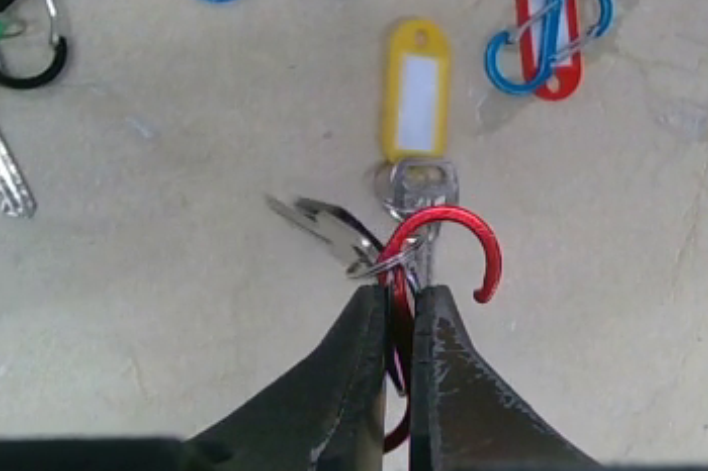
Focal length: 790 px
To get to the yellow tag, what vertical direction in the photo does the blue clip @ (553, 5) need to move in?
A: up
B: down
B: down
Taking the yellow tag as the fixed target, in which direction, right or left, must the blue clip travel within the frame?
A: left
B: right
A: left
